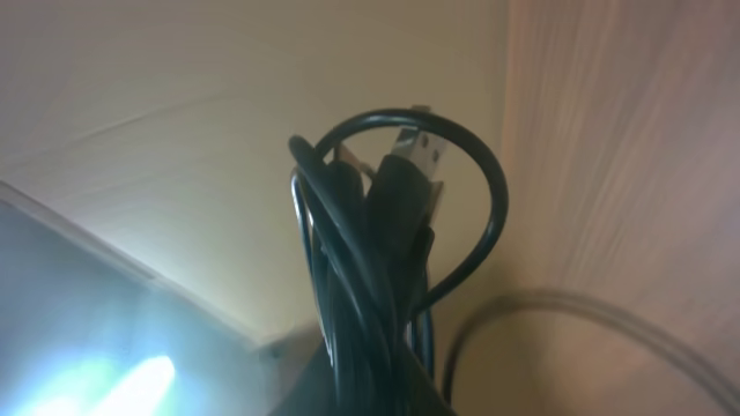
**Question:** Which one is more in the foreground, point column 733, row 334 or point column 97, row 81?
**Answer:** point column 733, row 334

**Question:** Range to point column 486, row 334?
**Answer:** 1.002 meters

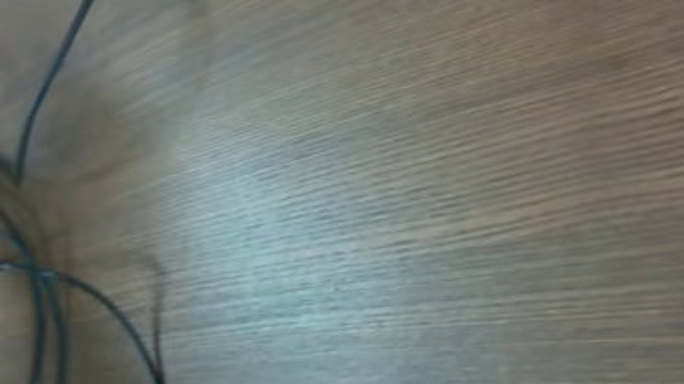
**Question:** Which one is more in the foreground, point column 205, row 45 or point column 558, row 100?
**Answer:** point column 558, row 100

**Question:** Range to point column 504, row 212?
**Answer:** 0.216 meters

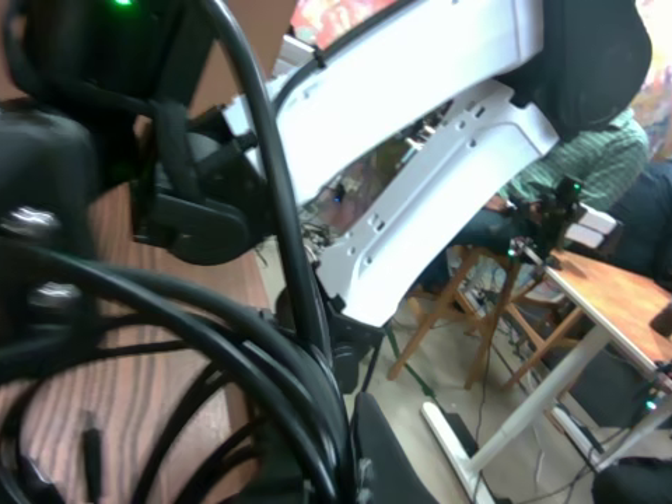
**Question:** Which one is more in the foreground, point column 412, row 391 or point column 142, row 235?
**Answer:** point column 142, row 235

**Question:** Range to point column 338, row 221?
**Answer:** 2.760 meters

